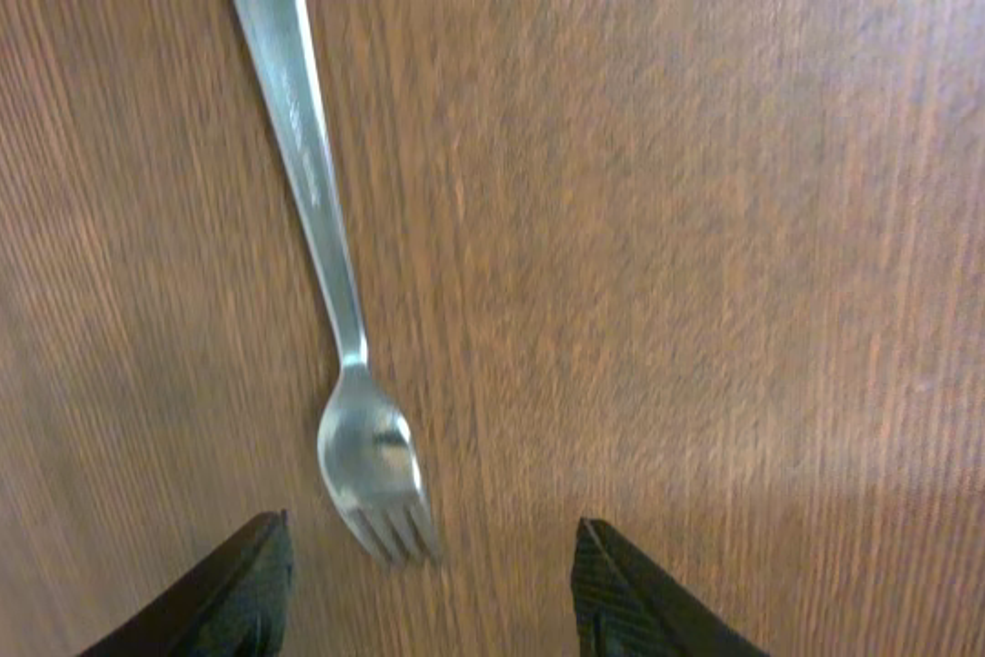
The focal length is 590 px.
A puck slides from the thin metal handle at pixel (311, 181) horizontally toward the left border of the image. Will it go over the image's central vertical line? no
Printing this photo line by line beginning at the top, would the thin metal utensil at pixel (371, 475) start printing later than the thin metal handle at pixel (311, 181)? yes
